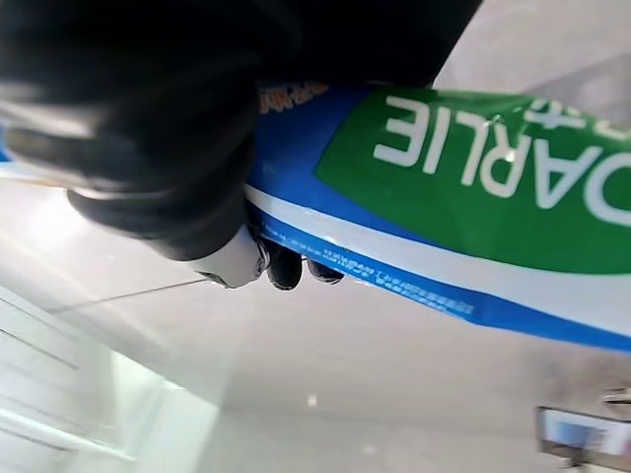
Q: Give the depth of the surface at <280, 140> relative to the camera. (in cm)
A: 7.8 cm
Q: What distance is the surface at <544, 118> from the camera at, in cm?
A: 6.5 cm
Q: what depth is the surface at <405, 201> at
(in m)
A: 0.068 m
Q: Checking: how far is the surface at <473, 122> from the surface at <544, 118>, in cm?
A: 1.3 cm
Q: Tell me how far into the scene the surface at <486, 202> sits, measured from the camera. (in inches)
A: 2.5 in
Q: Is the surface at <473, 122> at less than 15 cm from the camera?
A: Yes
